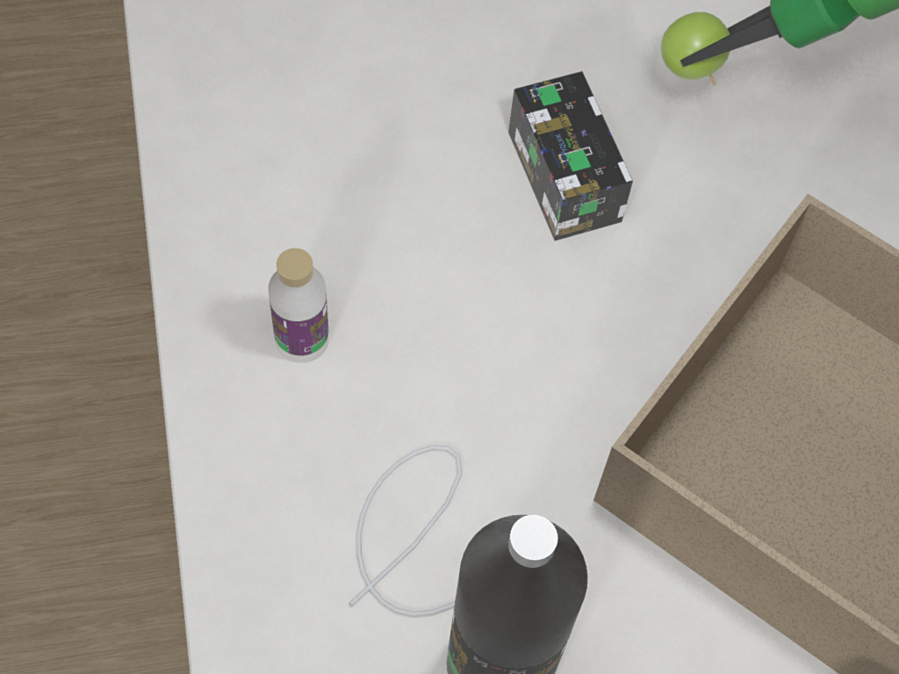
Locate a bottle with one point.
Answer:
(298, 307)

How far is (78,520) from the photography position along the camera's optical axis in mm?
2169

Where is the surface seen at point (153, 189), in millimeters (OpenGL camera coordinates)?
(-278, 139, -1461)

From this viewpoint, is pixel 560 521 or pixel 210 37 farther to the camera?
pixel 210 37

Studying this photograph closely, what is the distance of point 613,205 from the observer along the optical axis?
1428mm

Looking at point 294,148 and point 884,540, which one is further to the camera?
point 294,148

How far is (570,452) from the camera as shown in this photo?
1358 millimetres

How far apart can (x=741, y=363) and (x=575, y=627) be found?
0.290m

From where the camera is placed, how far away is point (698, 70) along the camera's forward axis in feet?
4.490

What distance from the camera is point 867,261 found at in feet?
4.430

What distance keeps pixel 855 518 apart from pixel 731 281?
247 millimetres

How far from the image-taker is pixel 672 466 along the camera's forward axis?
1.353 m

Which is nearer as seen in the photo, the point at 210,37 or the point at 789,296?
the point at 789,296

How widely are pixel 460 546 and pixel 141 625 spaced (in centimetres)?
92.3

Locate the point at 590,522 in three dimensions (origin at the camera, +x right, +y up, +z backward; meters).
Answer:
(0.120, -0.158, -1.330)

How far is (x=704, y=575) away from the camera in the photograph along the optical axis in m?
1.305

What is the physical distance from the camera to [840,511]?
4.397ft

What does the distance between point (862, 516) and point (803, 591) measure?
6.43 inches
